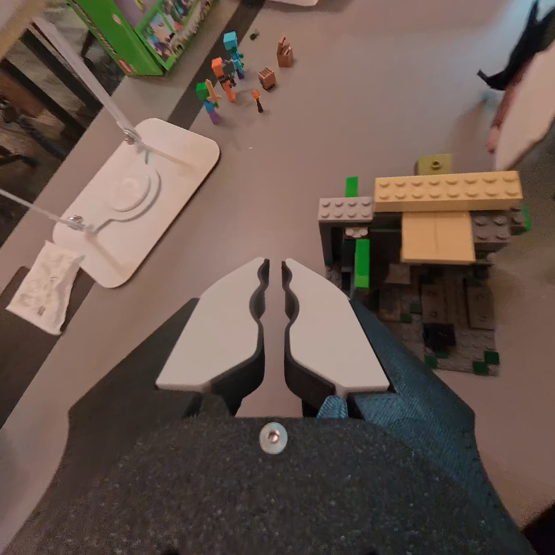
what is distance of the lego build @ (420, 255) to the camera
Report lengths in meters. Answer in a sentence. From the lens, the lego build @ (420, 255) is about 0.124m away.
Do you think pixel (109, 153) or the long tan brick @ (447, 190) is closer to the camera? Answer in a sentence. When pixel (109, 153) and the long tan brick @ (447, 190) are compared by distance to the camera, the closer is the long tan brick @ (447, 190).
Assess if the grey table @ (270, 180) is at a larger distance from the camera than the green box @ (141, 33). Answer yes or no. No.
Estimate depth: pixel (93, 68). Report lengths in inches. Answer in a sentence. In camera coordinates, pixel (93, 68) has a depth of 68.8in.
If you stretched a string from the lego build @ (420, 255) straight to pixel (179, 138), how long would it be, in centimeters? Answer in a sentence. Going straight from the lego build @ (420, 255) to pixel (179, 138) covers 33.8cm.
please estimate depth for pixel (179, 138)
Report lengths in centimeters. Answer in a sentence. Looking through the camera, pixel (179, 138) is about 31.9cm away.
